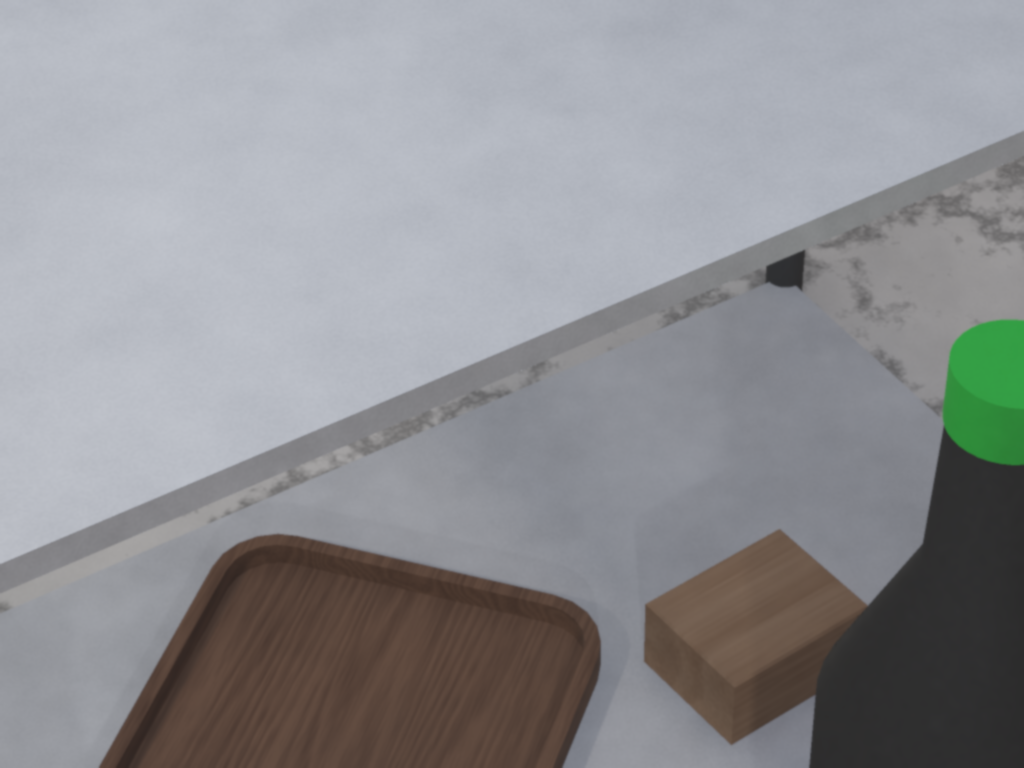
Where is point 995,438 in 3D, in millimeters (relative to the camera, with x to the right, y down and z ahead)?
(107, 12, 616)

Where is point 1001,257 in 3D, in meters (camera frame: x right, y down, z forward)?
(0.197, -0.051, 1.117)

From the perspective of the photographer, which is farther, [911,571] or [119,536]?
[911,571]

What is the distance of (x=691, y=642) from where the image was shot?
914 millimetres

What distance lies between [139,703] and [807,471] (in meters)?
0.261

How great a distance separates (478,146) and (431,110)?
0.060 ft

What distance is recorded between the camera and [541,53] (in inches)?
26.94

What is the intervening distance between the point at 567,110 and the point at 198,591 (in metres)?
0.345

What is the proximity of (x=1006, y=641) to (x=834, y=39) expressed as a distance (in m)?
0.154

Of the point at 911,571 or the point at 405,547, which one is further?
the point at 405,547

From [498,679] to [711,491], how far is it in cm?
12.0

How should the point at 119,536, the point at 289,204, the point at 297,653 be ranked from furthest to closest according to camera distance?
1. the point at 297,653
2. the point at 289,204
3. the point at 119,536

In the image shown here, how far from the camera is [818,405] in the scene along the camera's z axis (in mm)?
1042

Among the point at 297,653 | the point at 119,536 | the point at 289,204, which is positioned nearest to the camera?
the point at 119,536

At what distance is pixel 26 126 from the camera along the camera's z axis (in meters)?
0.665

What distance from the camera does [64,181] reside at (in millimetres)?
649

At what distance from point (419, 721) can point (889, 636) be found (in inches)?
11.33

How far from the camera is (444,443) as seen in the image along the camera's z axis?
1.030 meters

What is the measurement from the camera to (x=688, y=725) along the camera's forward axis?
3.041ft

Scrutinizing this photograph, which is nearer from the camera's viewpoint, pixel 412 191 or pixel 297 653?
pixel 412 191

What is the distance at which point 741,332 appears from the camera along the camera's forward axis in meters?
1.074

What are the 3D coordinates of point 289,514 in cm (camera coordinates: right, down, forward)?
(-8.0, 4.7, 100.3)

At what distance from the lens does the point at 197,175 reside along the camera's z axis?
2.133ft
